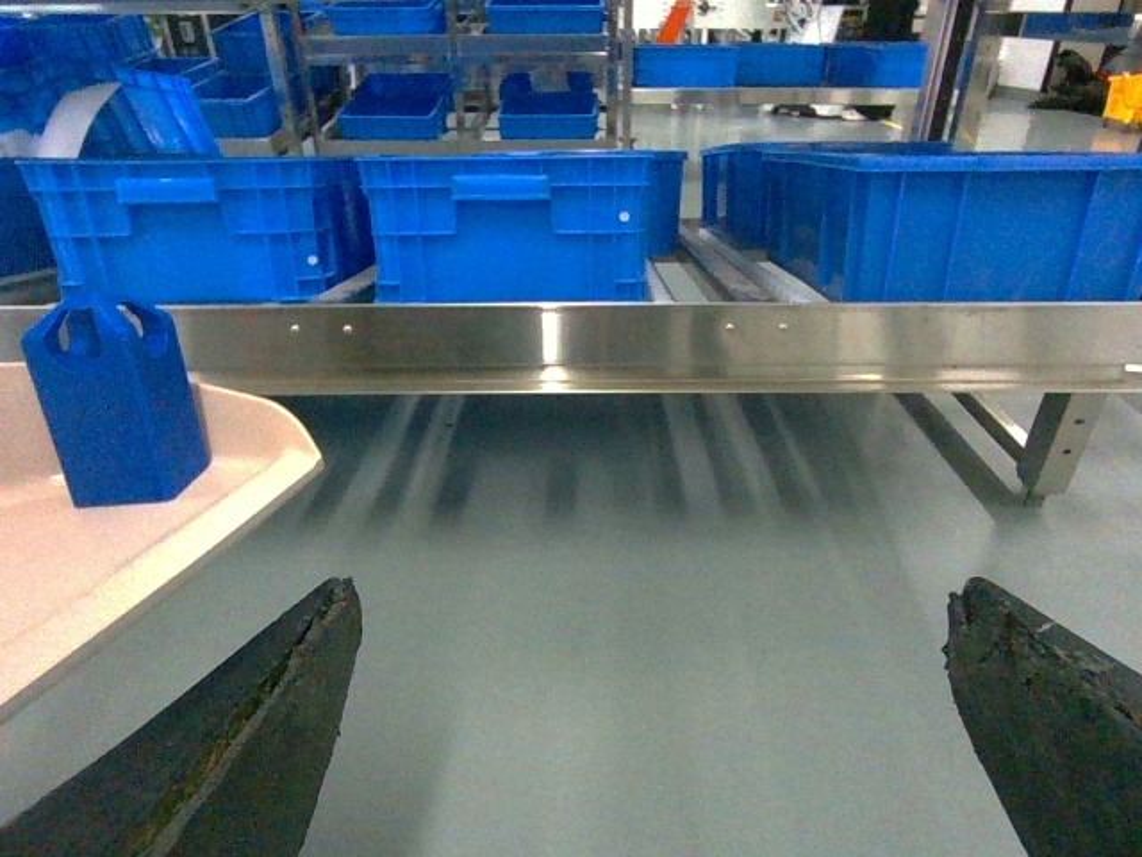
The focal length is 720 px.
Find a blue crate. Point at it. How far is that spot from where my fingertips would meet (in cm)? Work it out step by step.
Where the fingertips would meet: at (649, 603), depth ≈ 10.1 cm
Blue crate: at (482, 227), depth ≈ 75.4 cm
Ahead = object depth - fingertip depth = 75.4 - 10.1 = 65.3 cm
Right of the fingertips ≈ -11.8 cm
Down from the fingertips ≈ -24.9 cm
Total distance = √(ahead² + right² + down²) = √(65.3² + (-11.8)² + (-24.9)²) = 70.9 cm
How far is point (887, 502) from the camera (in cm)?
109.7
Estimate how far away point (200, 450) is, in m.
0.32
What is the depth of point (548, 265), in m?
0.77
